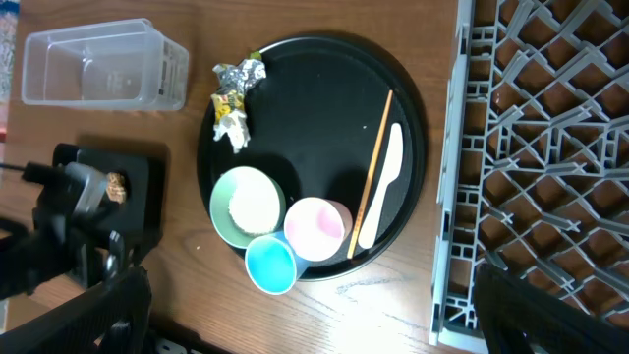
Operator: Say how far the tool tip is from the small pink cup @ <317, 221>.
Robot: approximately 29.2 centimetres
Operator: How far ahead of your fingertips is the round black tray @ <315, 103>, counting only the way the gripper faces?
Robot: approximately 40.9 centimetres
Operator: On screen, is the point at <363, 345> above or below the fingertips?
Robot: below
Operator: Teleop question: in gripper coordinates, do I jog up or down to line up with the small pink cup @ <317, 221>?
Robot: down
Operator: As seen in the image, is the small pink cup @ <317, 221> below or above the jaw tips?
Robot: above
